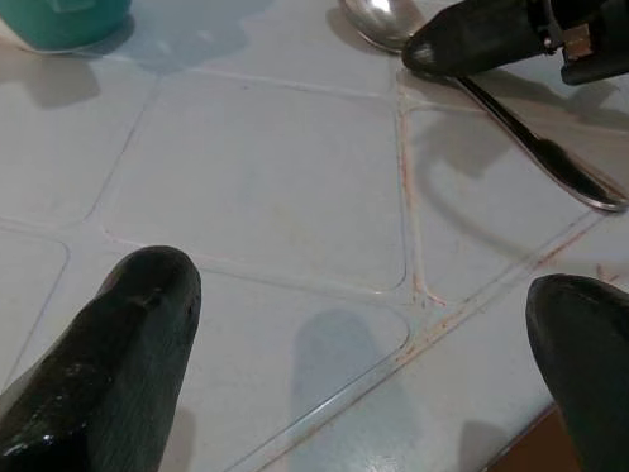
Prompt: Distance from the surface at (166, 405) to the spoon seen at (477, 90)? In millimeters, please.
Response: They're about 199 millimeters apart.

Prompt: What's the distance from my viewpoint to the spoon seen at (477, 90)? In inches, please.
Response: Roughly 9.0 inches.

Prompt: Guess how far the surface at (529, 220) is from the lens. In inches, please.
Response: Maybe 7.2 inches.

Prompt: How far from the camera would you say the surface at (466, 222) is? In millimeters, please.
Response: Looks like 181 millimeters.

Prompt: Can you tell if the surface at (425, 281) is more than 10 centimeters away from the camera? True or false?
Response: true

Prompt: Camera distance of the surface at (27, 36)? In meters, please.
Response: Close to 0.229 meters.

